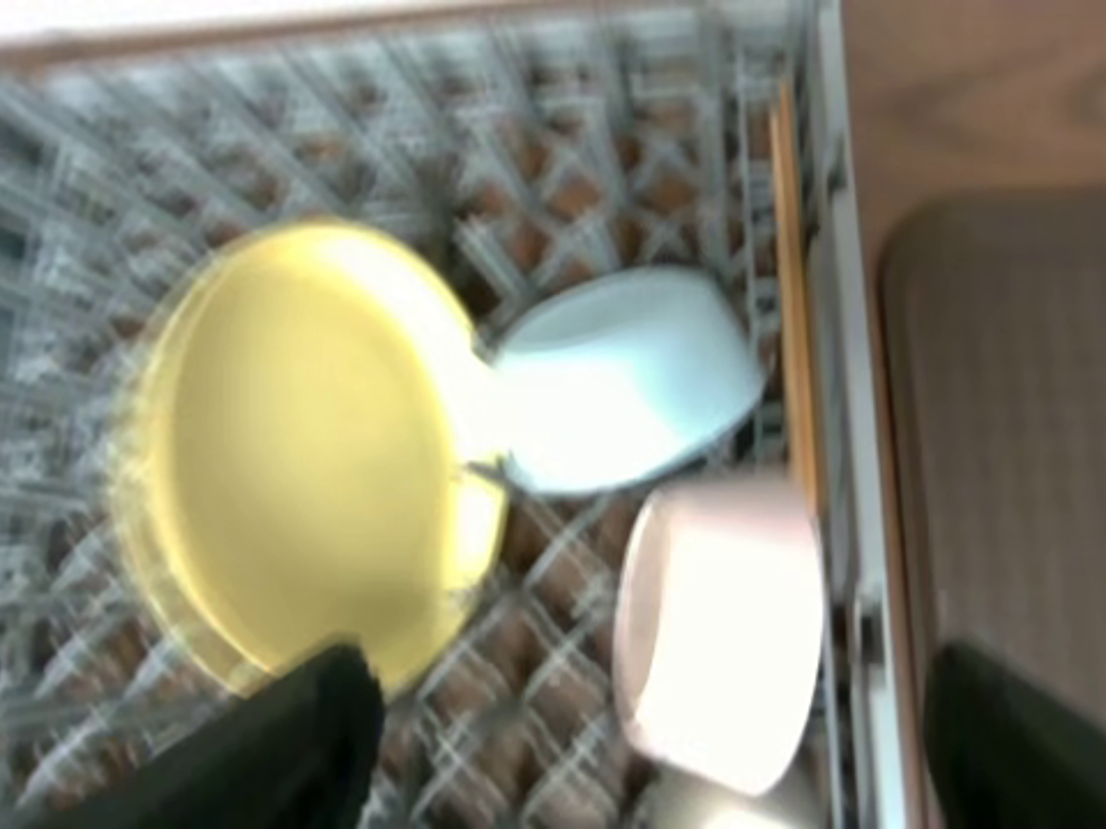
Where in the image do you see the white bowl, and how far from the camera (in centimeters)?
(726, 622), 24.4 cm
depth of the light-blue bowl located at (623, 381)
27.5 cm
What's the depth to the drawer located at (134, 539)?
I can't tell, because I don't see any drawer.
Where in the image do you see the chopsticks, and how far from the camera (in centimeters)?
(789, 277), 33.6 cm
